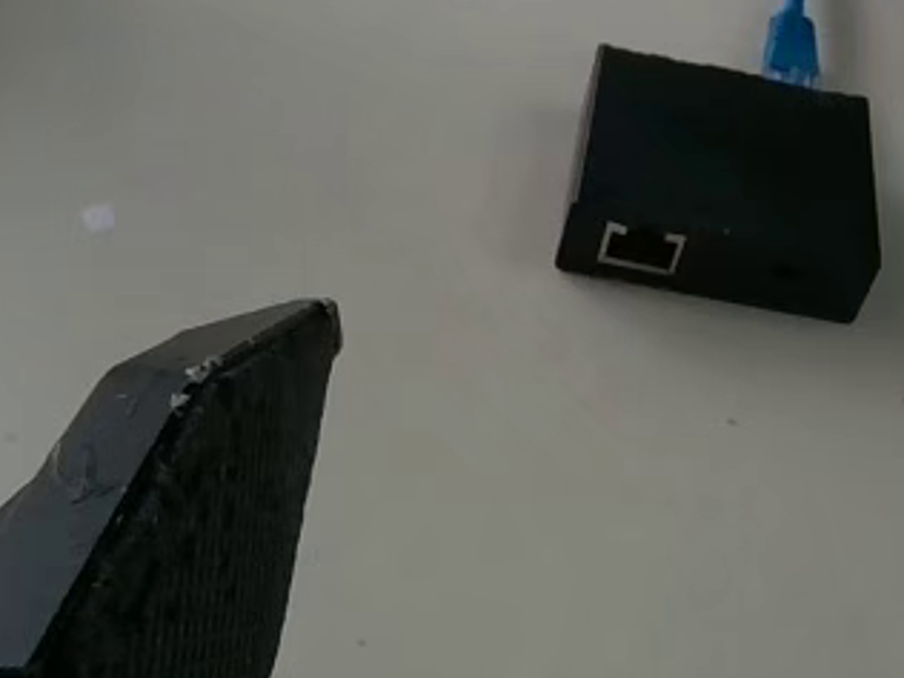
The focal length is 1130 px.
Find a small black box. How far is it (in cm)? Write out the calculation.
Pixel: (722, 181)
Edge pixels: (578, 157), (876, 213)
Span in pixels = √((876 − 578)² + (213 − 157)²) = 303 px
Physical span ≈ 5.7 cm
Distance = focal length × physical span ÷ span in pixels = 1130 × 5.7 ÷ 303 = 21.3 cm
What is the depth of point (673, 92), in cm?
22.0
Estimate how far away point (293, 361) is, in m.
0.091
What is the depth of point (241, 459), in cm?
7.8
